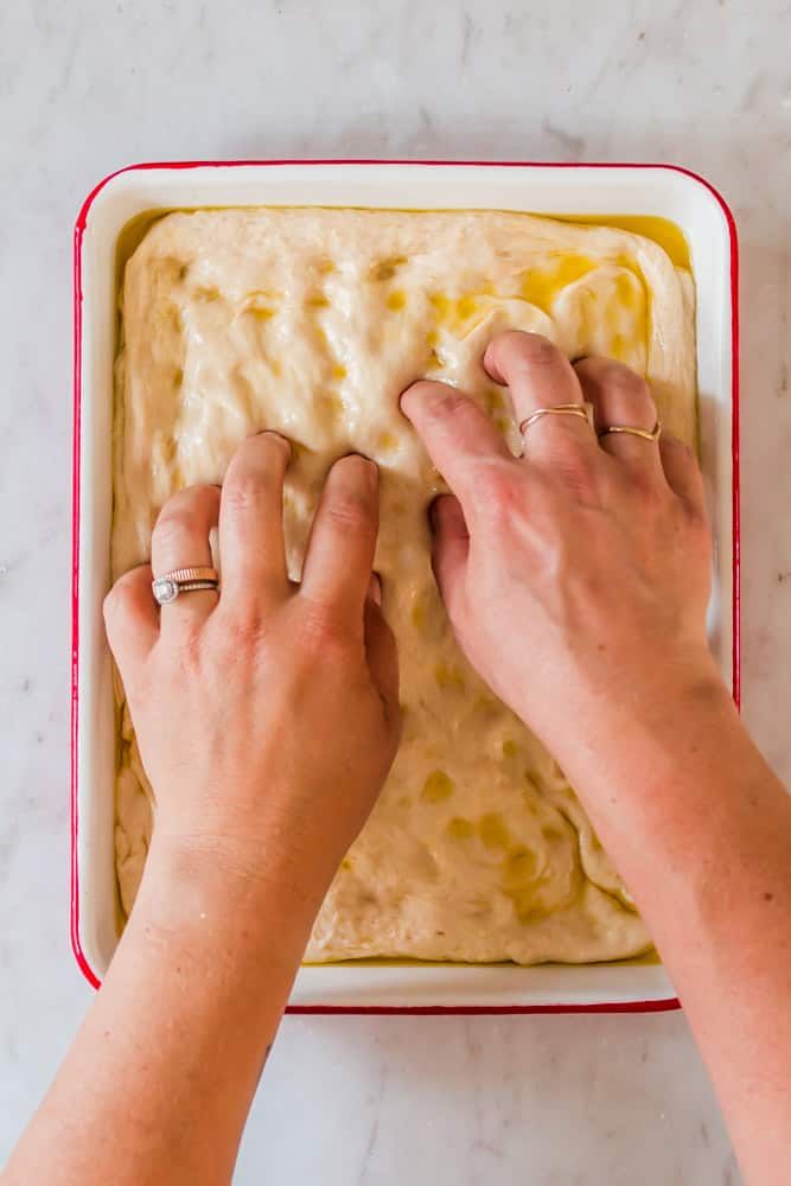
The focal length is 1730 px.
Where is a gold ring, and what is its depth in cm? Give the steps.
Pixel: (560, 412)
Edge pixels: (522, 421), (592, 409)
Span in the image = √((592 − 522)² + (421 − 409)²) = 71 px
Actual span ≈ 2.3 cm
Distance from the camera = focal length × actual span / span in the image = 1730 × 2.3 / 71 = 56.0 cm
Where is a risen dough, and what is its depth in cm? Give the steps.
Pixel: (332, 399)
Edge pixels: (332, 215), (480, 956)
Span in the image = √((480 − 332)² + (956 − 215)²) = 756 px
Actual span ≈ 26.4 cm
Distance from the camera = focal length × actual span / span in the image = 1730 × 26.4 / 756 = 60.4 cm
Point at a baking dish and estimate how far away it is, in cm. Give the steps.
Pixel: (95, 516)
Edge pixels: (291, 1008), (451, 166)
Span in the image = √((451 − 291)² + (1008 − 166)²) = 857 px
Actual span ≈ 29.8 cm
Distance from the camera = focal length × actual span / span in the image = 1730 × 29.8 / 857 = 60.2 cm
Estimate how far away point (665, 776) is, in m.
0.51
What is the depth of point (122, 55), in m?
0.67
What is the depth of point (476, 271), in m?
0.60
